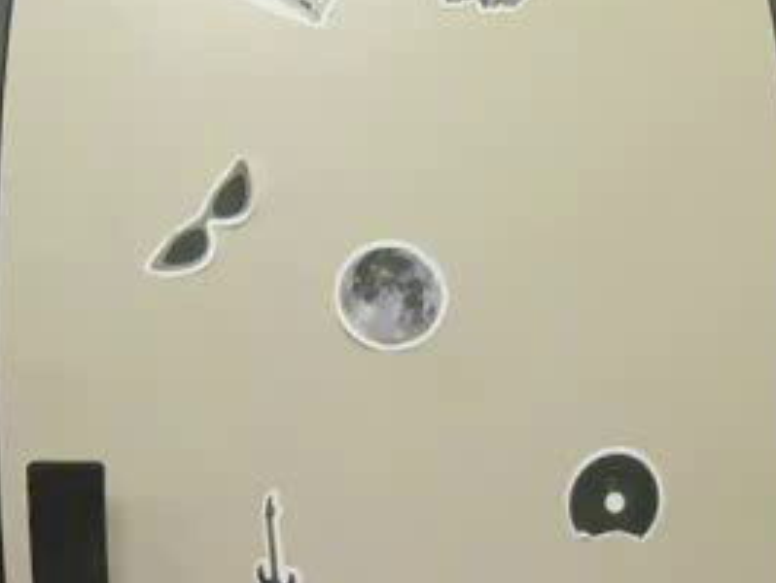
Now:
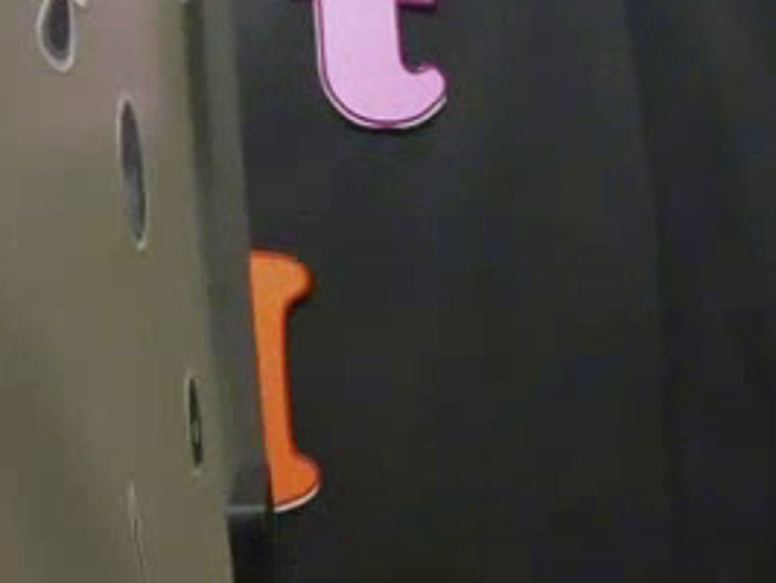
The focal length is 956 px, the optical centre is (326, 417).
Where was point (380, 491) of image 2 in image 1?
out of view
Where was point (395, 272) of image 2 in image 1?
out of view
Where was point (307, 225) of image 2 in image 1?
hidden
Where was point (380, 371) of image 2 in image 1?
out of view
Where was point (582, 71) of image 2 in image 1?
out of view
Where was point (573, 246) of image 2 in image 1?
out of view
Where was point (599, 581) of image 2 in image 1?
out of view
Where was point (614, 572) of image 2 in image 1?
out of view
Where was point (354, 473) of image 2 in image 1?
hidden
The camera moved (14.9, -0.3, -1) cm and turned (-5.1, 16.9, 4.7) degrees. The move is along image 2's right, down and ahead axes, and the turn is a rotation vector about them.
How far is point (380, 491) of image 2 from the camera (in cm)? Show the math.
Match in image 1: out of view, so can't triangulate
Depth ~ 107.1 cm
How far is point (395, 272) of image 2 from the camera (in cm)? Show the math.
Match in image 1: out of view, so can't triangulate
Depth ~ 106.3 cm
